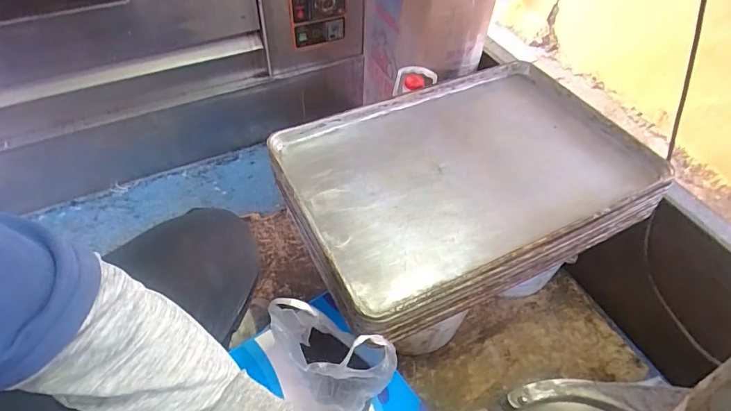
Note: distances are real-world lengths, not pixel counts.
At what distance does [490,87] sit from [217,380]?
0.788m

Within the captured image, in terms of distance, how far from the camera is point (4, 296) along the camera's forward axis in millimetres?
271

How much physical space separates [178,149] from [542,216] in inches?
35.23

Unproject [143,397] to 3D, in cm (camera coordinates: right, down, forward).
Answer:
(-17.3, 15.0, 33.8)

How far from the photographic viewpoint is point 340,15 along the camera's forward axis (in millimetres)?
1226

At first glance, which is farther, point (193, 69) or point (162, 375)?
point (193, 69)

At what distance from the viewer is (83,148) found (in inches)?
41.23

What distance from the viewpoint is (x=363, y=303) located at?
585mm

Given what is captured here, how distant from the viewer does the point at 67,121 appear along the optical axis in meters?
0.954

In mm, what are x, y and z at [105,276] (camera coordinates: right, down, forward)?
(-207, 57, 345)

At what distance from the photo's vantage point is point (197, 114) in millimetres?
1102

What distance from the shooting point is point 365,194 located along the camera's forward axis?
0.714 metres

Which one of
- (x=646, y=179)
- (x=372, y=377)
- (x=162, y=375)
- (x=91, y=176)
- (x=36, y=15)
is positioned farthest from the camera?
(x=91, y=176)

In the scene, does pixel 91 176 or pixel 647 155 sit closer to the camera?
pixel 647 155

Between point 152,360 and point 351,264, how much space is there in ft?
1.088

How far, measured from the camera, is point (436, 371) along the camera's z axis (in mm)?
851

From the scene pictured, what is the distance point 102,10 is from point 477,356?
1.031 meters

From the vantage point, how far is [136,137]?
1.068 meters

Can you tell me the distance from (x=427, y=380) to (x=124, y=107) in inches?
36.21

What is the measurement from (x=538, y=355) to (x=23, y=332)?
87.1cm

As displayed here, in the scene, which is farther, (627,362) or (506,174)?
(627,362)

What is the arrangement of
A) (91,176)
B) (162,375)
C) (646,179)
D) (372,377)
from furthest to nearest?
(91,176), (646,179), (372,377), (162,375)

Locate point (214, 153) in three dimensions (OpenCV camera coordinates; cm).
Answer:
(-40.1, -13.9, 115.4)
